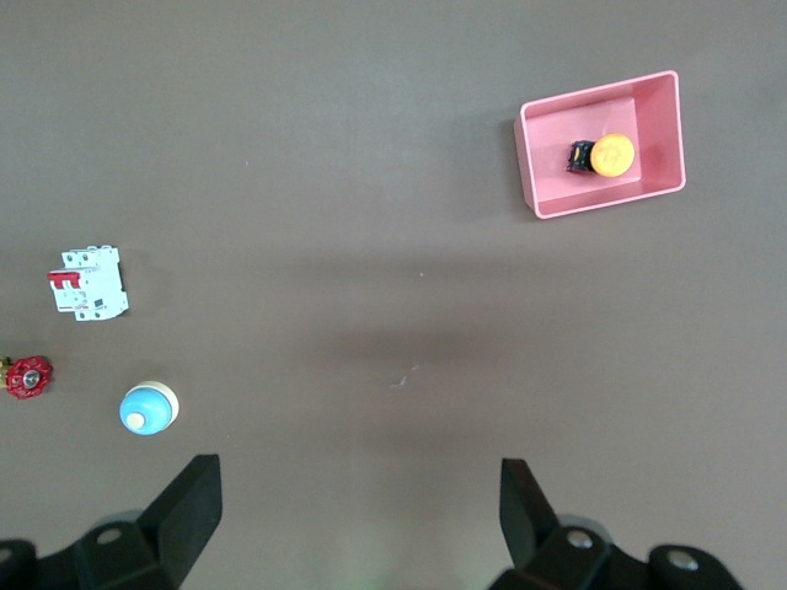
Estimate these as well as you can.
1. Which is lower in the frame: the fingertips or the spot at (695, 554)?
The spot at (695, 554).
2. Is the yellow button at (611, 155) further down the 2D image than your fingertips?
No.
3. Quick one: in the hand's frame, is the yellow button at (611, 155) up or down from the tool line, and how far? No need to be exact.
Up by 16 centimetres.
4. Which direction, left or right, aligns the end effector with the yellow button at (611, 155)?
Right.
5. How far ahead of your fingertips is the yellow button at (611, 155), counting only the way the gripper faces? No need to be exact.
About 29 centimetres.
